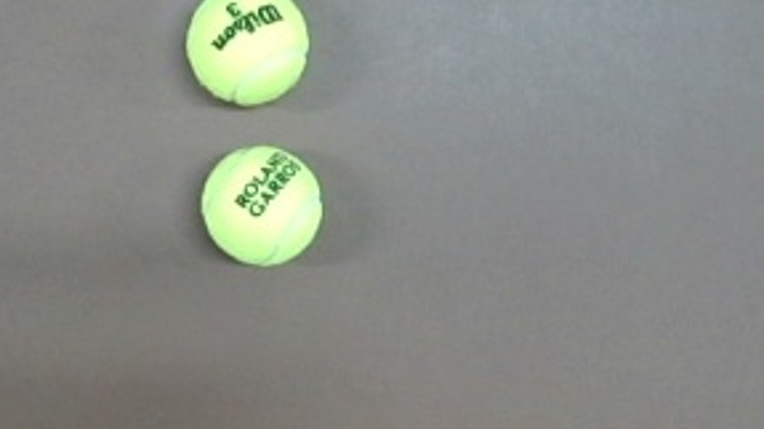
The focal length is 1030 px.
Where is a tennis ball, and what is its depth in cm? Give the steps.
Position in the image: (246, 41)
Endpoints: (187, 43), (307, 43)
Size in pixels = 307 - 187 = 120 px
Physical size ≈ 6.6 cm
Distance from the camera = focal length · physical size / size in pixels = 1030 · 6.6 / 120 = 56.6 cm
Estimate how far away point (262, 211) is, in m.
0.57
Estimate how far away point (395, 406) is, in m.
0.65
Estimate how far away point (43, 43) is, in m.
0.62
